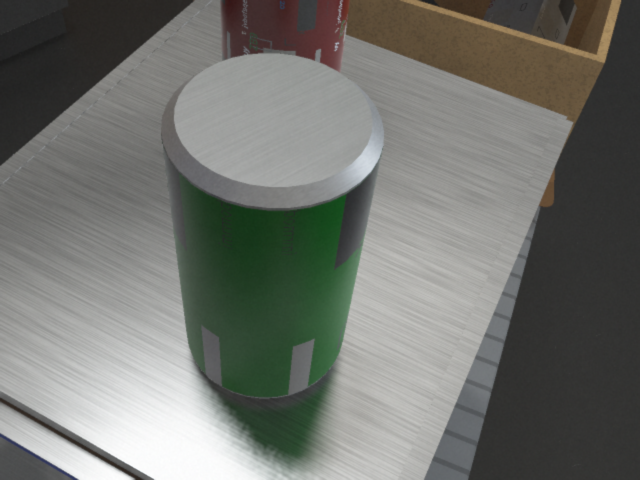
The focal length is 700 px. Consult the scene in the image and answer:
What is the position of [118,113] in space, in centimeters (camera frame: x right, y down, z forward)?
(-10.8, -6.8, 37.8)

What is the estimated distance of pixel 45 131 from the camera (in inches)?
14.36

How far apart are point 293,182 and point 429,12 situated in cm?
49.0

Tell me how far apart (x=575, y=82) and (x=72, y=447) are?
1.717 ft

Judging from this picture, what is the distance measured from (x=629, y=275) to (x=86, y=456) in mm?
1937

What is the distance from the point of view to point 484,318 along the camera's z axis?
314mm

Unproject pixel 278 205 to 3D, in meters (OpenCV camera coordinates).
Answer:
(-0.011, -0.009, 0.189)

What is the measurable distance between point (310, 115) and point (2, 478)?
256 mm

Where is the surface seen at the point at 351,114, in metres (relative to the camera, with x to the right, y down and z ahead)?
(0.009, -0.037, 0.209)

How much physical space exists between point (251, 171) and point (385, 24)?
507mm

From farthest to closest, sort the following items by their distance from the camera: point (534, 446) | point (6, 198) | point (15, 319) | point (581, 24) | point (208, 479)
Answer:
point (534, 446) > point (581, 24) > point (6, 198) > point (15, 319) > point (208, 479)

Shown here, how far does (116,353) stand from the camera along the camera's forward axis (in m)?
0.289

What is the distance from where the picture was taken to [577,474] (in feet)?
5.202

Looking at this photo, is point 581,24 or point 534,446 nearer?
point 581,24

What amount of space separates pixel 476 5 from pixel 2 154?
159.8cm

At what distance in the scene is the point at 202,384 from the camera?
0.930 feet

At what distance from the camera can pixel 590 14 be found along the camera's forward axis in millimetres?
874

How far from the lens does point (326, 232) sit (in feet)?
0.669

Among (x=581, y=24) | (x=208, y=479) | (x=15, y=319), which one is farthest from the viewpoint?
(x=581, y=24)

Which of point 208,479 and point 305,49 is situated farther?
point 305,49

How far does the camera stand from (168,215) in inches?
13.26

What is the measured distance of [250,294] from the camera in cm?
22.1

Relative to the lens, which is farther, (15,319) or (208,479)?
(15,319)
